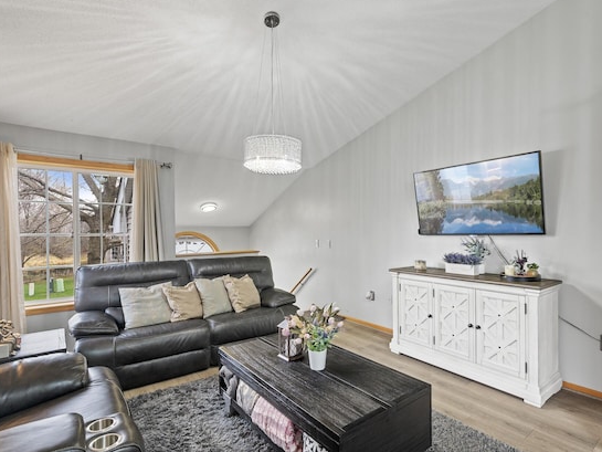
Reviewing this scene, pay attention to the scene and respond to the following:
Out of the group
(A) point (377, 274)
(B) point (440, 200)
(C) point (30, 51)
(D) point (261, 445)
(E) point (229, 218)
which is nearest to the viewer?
(D) point (261, 445)

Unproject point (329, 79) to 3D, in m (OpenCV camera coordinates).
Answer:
(0.32, -1.57, 3.58)

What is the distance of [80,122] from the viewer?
12.6 feet

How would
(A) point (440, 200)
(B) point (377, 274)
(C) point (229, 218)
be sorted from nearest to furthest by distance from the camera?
(A) point (440, 200)
(B) point (377, 274)
(C) point (229, 218)

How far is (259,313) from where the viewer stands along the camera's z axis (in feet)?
12.1

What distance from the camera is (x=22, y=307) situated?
3628mm

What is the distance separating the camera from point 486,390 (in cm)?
268

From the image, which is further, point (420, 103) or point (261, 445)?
point (420, 103)

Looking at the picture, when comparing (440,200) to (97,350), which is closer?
(97,350)

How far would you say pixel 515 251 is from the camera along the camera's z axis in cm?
301

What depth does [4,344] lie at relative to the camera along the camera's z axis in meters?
2.40

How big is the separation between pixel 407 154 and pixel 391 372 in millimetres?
2818

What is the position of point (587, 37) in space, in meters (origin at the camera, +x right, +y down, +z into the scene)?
(2.31, -1.52, 2.57)

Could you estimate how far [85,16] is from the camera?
2.44 metres

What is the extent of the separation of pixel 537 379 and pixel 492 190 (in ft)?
5.39

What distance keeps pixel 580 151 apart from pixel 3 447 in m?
3.79

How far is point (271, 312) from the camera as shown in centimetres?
372

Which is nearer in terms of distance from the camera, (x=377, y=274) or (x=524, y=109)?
(x=524, y=109)

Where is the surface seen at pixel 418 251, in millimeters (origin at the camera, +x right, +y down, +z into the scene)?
(1406, 304, 3908)

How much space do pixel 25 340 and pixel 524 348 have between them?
3.87 meters

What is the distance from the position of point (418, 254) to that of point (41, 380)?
3487 millimetres

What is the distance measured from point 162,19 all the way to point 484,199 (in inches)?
124

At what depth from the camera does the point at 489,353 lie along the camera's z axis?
275 centimetres
